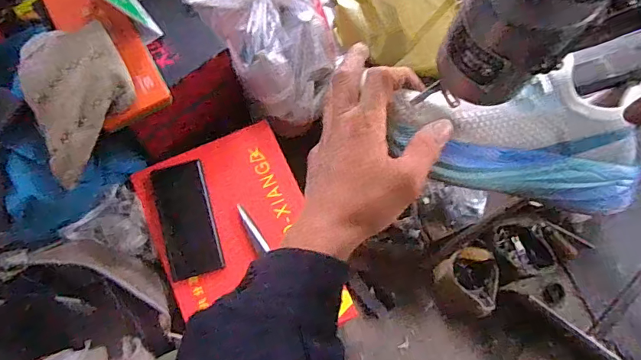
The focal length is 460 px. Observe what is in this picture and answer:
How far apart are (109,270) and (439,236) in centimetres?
48.0

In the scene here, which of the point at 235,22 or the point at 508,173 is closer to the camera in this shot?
the point at 508,173

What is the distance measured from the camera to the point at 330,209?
1.092 ft

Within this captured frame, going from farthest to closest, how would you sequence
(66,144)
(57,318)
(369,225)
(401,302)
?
(401,302) > (57,318) > (66,144) > (369,225)

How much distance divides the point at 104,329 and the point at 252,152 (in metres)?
0.307

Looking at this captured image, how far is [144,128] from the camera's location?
62.7 cm

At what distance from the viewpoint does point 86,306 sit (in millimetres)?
572

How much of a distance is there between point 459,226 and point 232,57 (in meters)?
0.418

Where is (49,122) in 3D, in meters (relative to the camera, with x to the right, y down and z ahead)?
(-0.314, -0.066, 0.516)

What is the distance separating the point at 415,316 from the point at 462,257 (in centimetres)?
12.2

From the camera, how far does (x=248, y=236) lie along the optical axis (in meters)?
0.635

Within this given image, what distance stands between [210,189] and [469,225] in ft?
1.279

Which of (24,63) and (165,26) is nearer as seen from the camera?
(24,63)

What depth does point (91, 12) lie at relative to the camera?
1.851 ft

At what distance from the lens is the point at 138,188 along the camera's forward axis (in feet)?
2.061

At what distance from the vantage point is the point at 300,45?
2.125 feet

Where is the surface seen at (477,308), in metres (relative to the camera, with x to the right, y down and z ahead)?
(0.232, 0.190, 0.690)

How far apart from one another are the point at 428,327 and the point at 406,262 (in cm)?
10.6

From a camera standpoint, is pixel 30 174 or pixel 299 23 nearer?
pixel 30 174

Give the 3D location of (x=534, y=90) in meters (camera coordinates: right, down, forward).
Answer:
(0.167, -0.070, 0.370)

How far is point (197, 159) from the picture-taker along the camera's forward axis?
2.116 feet

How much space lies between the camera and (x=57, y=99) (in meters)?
0.510

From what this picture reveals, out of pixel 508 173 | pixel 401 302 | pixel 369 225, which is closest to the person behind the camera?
pixel 369 225
